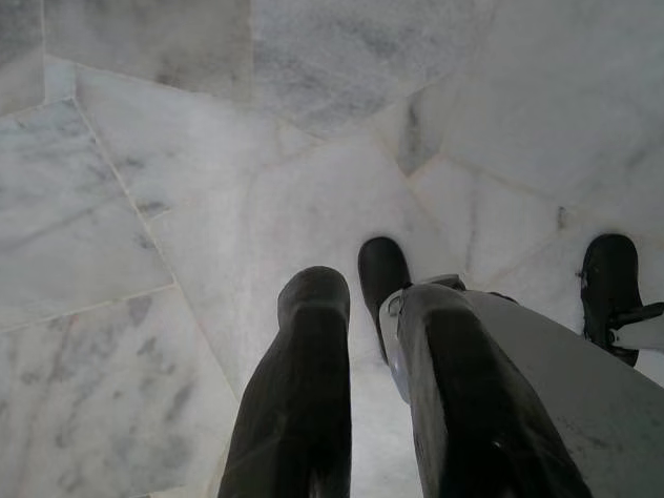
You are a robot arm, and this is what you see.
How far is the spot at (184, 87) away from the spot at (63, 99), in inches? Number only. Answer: 7.5
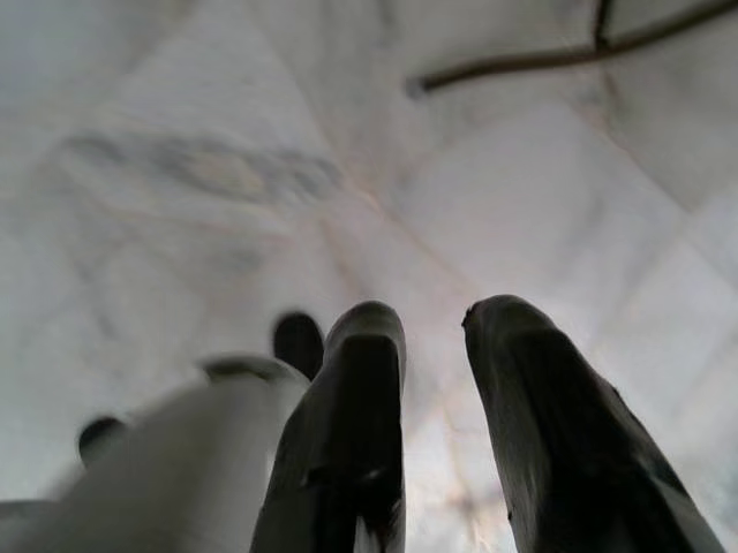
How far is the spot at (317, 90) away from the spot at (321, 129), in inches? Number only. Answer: 2.3
